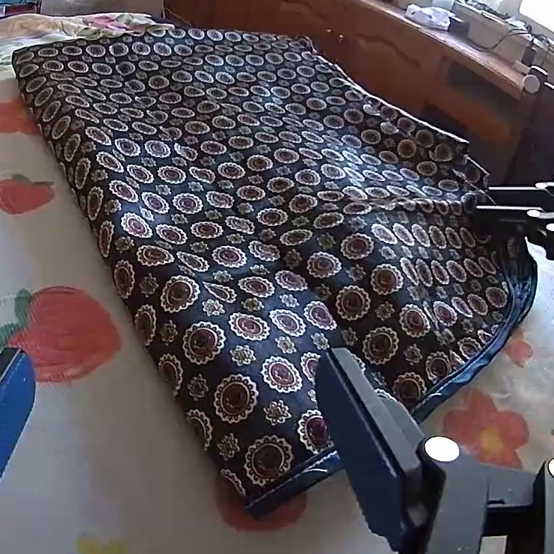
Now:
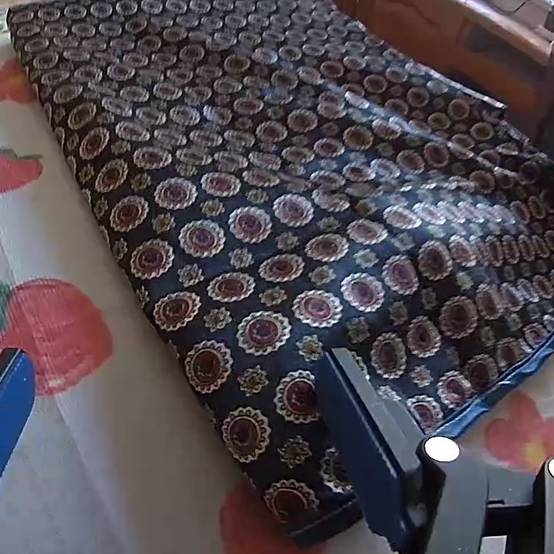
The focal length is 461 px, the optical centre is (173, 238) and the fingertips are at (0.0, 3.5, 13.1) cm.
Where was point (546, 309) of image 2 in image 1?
[479, 325]
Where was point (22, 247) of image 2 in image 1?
[40, 260]
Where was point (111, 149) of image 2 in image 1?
[93, 176]
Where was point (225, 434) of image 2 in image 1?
[210, 425]
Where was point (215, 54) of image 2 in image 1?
[191, 98]
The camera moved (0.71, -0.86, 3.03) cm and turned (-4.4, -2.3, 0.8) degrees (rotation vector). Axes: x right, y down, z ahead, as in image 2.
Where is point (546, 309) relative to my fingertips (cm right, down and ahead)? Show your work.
In image 1: (479, 325)
Lens distortion: too large to triangulate
Depth by eye ≈ 15.4 cm
Right of the camera ≈ 16.7 cm
Down from the camera ≈ 3.2 cm
Offset = (right, down, depth) − fingertips = (16.7, 3.2, 15.4) − (0.0, 3.5, 13.1) = (16.7, -0.3, 2.3) cm
Would closing now pinch that exact spot? no
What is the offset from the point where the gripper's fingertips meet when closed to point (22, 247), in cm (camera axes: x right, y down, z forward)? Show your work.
In image 1: (40, 260)
Lens distortion: small
Without the rotation = (40, 260) rotated by (4.4, 2.3, -0.8) degrees = (60, 226)
Disparity in x = 60 − 22 = 38 px
Pixels from centre = 60 − 173 = -113 px
Depth = (focal length × move right − pixels from centre × move ahead) ÷ disparity = (461 × 0.71 − (-113) × 3.03) ÷ 38 = (327.31 − (-342.39)) ÷ 38 = 669.7 ÷ 38 = 17.6 cm
Right of the camera ≈ -6.0 cm
Down from the camera ≈ 0.4 cm
Offset = (right, down, depth) − fingertips = (-6.0, 0.4, 17.6) − (0.0, 3.5, 13.1) = (-6.0, -3.1, 4.5) cm
Would closing now pinch that exact spot? no
